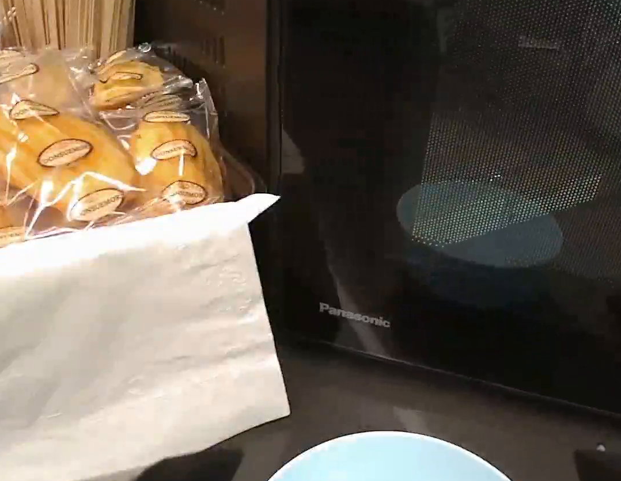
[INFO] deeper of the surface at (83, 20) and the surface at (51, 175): The surface at (83, 20).
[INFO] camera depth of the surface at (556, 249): 11in.
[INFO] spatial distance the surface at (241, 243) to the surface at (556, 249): 6in.
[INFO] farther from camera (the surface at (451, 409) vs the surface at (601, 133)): The surface at (451, 409).
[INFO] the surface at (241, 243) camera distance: 10in.
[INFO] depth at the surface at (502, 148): 10in.
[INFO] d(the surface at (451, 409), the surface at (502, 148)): 6in.
